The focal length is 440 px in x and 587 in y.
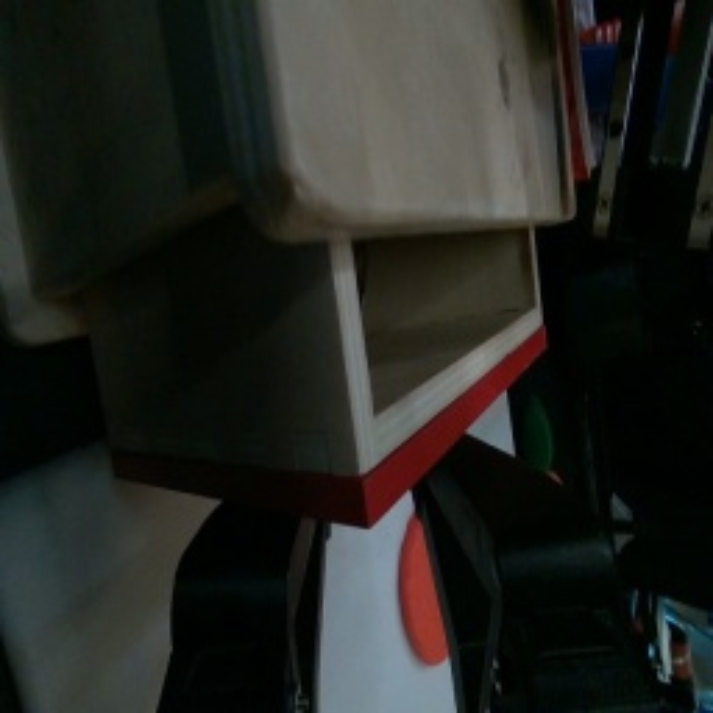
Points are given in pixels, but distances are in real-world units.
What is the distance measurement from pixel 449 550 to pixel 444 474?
0.02m

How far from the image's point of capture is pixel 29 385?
10.2 centimetres

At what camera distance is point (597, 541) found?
0.07m

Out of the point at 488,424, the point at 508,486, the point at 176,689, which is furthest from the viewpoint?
the point at 488,424

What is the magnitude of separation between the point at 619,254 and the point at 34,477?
0.49m

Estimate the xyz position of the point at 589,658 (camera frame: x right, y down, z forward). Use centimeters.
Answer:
(3.6, 3.5, 6.8)

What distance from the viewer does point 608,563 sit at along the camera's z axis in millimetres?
73

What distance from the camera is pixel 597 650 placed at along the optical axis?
2.71 inches

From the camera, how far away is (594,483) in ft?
1.82

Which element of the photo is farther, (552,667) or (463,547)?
(463,547)

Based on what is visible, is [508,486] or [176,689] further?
[508,486]

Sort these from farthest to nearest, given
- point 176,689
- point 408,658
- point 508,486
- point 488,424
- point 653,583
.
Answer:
point 653,583, point 488,424, point 408,658, point 508,486, point 176,689

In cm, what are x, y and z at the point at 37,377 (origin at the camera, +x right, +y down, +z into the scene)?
(-7.7, 0.3, 10.3)

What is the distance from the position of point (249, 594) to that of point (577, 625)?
54 millimetres

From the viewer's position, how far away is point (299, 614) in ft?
0.34

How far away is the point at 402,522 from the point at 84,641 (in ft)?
0.46

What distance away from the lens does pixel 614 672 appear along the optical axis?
0.07 m

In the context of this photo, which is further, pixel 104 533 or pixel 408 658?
pixel 408 658

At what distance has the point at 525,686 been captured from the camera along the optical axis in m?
0.07

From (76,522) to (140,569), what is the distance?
0.066 ft

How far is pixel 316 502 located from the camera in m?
0.07

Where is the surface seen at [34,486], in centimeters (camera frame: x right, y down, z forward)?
(-7.7, 2.2, 10.2)

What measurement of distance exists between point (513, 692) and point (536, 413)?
34.9 cm
